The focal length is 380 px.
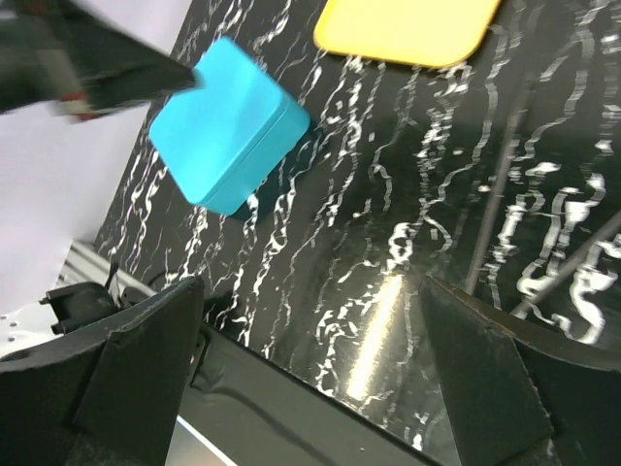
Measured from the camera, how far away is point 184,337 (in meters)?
0.130

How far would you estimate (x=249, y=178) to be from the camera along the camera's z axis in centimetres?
50.0

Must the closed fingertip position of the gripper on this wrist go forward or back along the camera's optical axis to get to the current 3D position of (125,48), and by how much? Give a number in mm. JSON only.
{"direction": "forward", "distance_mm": 109}

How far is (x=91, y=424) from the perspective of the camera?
0.076 metres

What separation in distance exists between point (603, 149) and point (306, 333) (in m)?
0.340

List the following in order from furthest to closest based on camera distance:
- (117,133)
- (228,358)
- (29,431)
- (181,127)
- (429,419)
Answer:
(117,133), (181,127), (228,358), (429,419), (29,431)

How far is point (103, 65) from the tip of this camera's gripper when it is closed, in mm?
217

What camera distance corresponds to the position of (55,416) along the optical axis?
66 mm

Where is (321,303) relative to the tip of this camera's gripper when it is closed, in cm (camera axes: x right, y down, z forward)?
(1.0, 5.6, 28.5)

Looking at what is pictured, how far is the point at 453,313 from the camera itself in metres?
0.113

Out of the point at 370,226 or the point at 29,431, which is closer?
the point at 29,431

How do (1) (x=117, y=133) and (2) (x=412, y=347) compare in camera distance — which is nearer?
(2) (x=412, y=347)

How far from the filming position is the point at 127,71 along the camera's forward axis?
260 mm

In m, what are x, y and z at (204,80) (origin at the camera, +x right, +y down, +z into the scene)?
(-0.151, -0.215, 0.517)

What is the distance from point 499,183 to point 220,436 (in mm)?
427

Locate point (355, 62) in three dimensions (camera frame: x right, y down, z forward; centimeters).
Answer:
(5.3, -22.3, 48.3)

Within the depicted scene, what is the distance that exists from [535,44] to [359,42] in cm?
20.2

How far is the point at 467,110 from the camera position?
398 mm

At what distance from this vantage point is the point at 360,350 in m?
0.400

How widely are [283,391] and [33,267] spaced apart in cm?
55.2

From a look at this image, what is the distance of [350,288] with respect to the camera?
1.381ft

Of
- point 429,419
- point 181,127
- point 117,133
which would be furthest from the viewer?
point 117,133

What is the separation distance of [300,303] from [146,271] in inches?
11.45

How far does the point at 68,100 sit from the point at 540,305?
40.8 centimetres

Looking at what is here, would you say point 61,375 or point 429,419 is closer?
point 61,375

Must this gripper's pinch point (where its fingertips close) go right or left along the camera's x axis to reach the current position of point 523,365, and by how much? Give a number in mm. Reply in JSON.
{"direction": "right", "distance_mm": 44}

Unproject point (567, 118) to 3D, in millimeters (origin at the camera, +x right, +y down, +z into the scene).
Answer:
(235, -110, 350)
